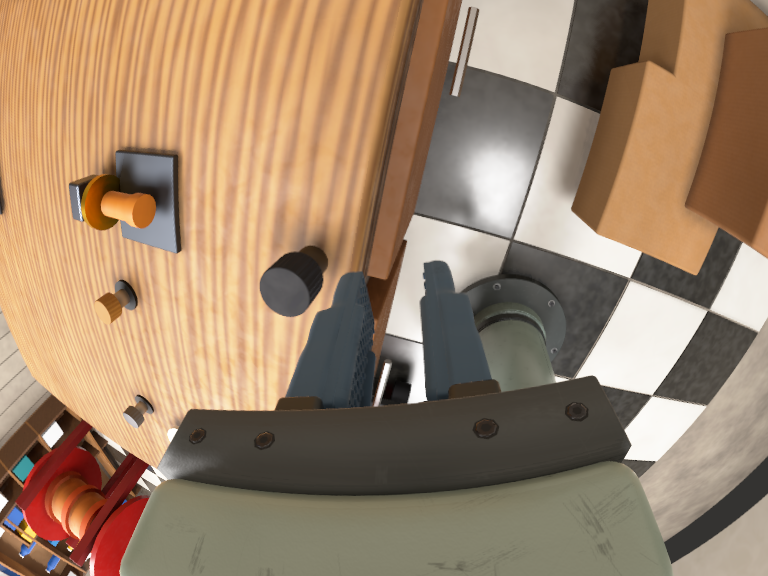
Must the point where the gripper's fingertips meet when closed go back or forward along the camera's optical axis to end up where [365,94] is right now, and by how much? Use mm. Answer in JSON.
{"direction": "forward", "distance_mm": 129}

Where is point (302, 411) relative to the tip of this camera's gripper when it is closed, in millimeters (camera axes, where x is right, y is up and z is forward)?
(-23, -23, -85)

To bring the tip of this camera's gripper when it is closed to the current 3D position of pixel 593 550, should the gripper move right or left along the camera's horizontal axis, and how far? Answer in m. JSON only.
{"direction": "right", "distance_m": 0.023}

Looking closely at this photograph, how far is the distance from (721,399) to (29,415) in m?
5.678

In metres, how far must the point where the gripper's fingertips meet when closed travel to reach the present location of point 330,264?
0.230

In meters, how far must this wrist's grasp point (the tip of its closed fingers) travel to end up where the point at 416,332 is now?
1.194

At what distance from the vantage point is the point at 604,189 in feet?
2.265

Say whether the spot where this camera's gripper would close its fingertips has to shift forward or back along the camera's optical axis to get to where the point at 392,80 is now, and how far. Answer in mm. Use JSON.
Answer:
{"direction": "forward", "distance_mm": 127}

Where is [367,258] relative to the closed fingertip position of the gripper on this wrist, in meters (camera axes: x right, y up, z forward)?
(-0.027, 0.039, 0.275)

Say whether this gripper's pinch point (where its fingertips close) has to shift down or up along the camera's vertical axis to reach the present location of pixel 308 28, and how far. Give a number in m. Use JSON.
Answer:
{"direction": "up", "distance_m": 0.248}

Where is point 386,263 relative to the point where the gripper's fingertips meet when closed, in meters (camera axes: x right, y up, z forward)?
(-0.002, 0.042, 0.406)

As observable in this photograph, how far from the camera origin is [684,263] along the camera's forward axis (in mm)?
674

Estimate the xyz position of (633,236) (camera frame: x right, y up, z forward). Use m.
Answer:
(0.607, 0.125, 0.684)

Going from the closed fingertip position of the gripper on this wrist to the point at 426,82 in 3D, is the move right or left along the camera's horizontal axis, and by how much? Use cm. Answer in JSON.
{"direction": "right", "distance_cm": 5.2}

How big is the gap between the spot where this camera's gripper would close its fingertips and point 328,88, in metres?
0.238

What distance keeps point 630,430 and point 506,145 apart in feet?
5.112

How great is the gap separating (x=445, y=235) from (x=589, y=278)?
550 millimetres

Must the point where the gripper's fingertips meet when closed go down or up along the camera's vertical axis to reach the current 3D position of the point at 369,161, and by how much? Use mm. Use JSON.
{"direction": "up", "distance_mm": 123}

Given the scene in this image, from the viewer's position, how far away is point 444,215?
1095 millimetres

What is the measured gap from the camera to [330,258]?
36.9 centimetres
